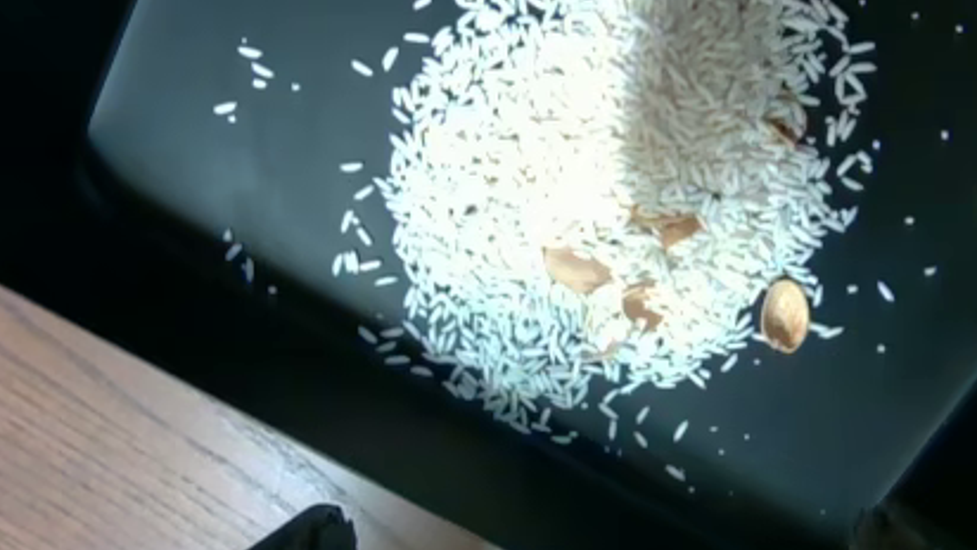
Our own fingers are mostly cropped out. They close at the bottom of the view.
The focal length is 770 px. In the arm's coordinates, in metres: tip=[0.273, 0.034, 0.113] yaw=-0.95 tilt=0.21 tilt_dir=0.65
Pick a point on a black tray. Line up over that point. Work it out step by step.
Black tray: at (74, 148)
Spot straight below the gripper: (598, 292)
Gap right in the image: about -0.141 m
Gap up in the image: about 0.036 m
Image right, in the arm's axes = (cos(yaw), sin(yaw)) = (cos(-0.95), sin(-0.95)) = (0.582, -0.813)
Image up, in the arm's axes = (-sin(yaw), cos(yaw)) = (0.813, 0.582)
Move = gap right * image right + gap up * image up = -0.141 * (0.582, -0.813) + 0.036 * (0.813, 0.582) = (-0.053, 0.136) m
Goal = tip + move = (0.273, 0.034) + (-0.053, 0.136) = (0.220, 0.170) m
Distance to move = sqrt((-0.053)^2 + 0.136^2) = 0.146 m
Already lined up (within 0.02 m)? 0.146 >= 0.02, so no
